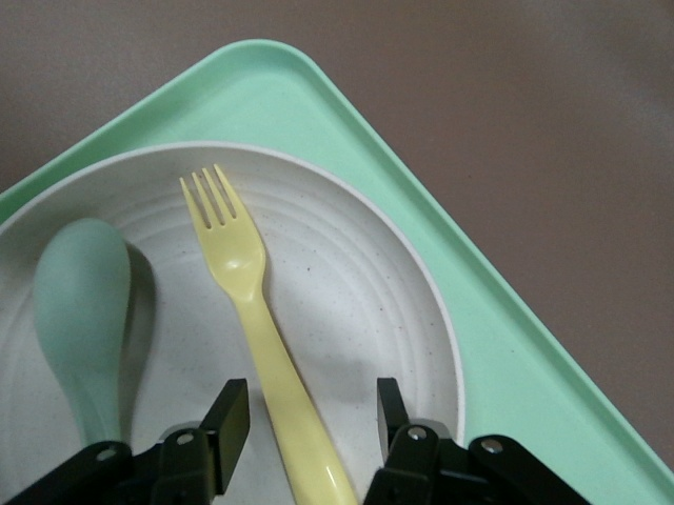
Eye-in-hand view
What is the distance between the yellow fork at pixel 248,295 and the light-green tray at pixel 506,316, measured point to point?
Roughly 0.116 metres.

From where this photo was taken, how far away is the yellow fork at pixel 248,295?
It's roughly 0.173 metres from the lens.

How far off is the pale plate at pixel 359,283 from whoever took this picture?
About 0.180 metres from the camera.

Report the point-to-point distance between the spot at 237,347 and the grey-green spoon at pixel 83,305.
About 0.061 metres.

